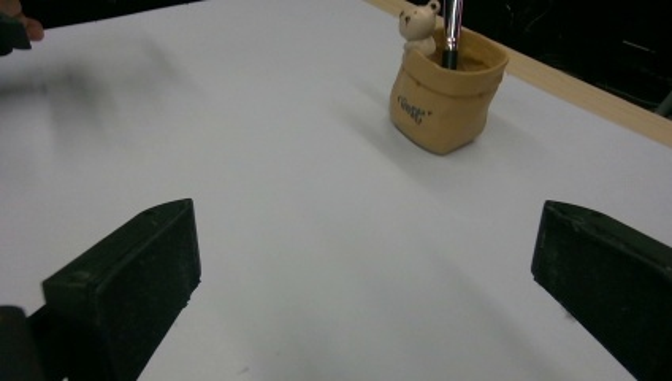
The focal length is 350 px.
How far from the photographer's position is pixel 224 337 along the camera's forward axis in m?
0.191

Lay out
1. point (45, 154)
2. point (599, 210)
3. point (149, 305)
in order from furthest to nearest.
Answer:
1. point (45, 154)
2. point (599, 210)
3. point (149, 305)

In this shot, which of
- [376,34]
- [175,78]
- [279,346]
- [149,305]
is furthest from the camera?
[376,34]

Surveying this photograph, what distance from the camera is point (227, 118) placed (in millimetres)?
331

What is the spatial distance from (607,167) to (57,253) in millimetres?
419

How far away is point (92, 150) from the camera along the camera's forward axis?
0.979ft

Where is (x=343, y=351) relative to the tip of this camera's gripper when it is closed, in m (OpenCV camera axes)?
(-0.005, 0.081, 0.073)

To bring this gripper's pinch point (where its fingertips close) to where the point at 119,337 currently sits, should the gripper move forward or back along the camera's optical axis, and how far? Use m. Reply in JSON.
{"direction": "back", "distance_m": 0.054}

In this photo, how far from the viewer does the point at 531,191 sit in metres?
0.266

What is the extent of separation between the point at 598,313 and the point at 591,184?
0.248m

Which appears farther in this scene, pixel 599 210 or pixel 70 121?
pixel 70 121

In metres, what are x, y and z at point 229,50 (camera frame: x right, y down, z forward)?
(-0.133, -0.175, 0.429)

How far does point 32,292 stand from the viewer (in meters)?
0.207

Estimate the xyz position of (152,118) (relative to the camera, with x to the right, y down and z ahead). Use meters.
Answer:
(-0.176, -0.069, 0.330)

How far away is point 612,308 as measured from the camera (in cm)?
7.0

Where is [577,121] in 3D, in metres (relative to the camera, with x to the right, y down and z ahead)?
(0.232, -0.066, 0.328)

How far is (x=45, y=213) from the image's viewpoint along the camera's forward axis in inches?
9.83

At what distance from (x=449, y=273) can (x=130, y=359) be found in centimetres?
19.2

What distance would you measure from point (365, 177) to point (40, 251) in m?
0.231

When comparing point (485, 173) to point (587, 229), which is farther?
point (485, 173)

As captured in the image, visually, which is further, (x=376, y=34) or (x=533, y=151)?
(x=376, y=34)

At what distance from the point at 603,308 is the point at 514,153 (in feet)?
0.824

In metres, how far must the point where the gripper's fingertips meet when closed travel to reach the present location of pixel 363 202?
0.147

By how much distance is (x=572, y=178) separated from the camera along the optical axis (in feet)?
0.904

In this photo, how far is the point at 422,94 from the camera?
0.265 m

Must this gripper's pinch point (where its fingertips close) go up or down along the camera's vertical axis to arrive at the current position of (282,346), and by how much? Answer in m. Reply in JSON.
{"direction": "down", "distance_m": 0.079}

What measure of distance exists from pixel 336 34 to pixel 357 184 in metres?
0.282
